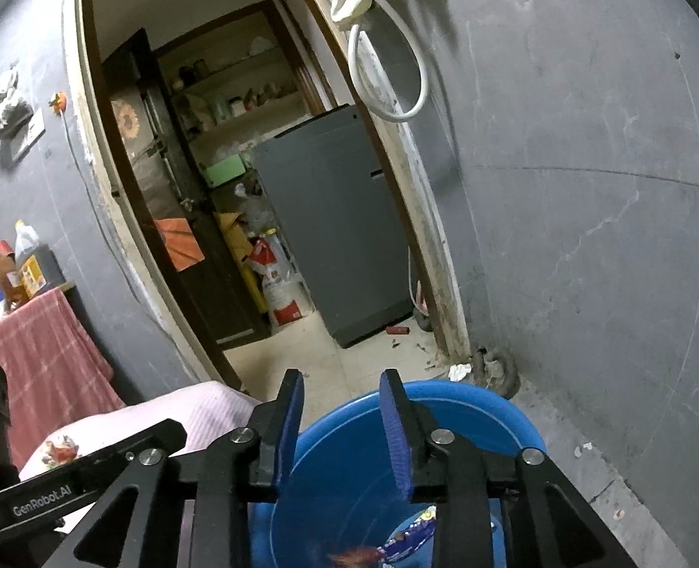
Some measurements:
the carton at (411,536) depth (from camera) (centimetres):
34.6
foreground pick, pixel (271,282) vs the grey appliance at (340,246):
grey appliance at (340,246)
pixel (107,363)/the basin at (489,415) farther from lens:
pixel (107,363)
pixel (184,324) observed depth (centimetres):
74.0
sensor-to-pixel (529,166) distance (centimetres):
44.9
